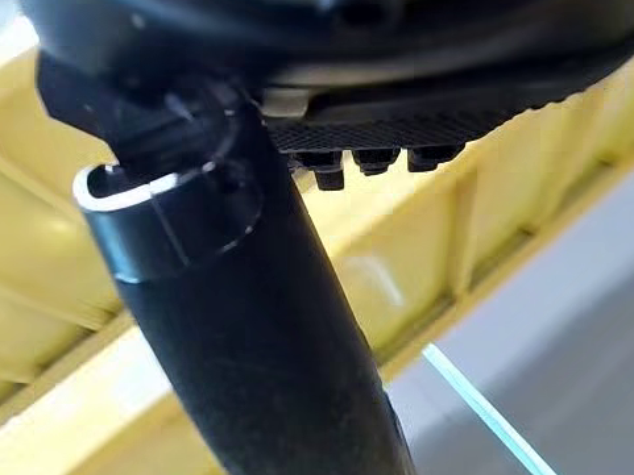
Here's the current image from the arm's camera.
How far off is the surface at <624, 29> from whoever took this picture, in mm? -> 54
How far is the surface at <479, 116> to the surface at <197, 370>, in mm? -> 62
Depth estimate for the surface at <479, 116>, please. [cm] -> 6.7
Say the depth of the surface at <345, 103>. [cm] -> 6.3
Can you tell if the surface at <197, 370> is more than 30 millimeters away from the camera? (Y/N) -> Y
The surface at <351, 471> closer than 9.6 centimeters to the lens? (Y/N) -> Y
